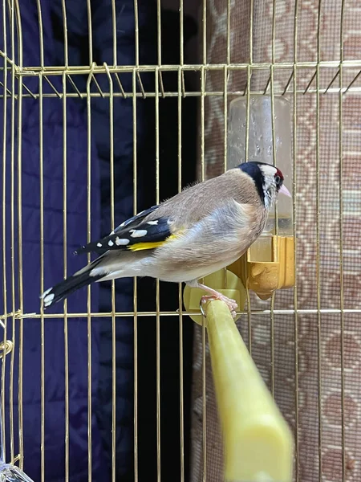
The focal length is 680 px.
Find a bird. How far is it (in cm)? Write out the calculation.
Pixel: (184, 233)
Edges: (42, 300), (285, 187)
Span in pixels = √((285 − 42)² + (300 − 187)²) = 268 px
Real span ≈ 12.6 cm
Depth = focal length × real span ÷ span in pixels = 680 × 12.6 ÷ 268 = 32.0 cm
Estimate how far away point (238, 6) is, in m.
0.421
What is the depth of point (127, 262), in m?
0.319
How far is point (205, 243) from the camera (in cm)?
31.5
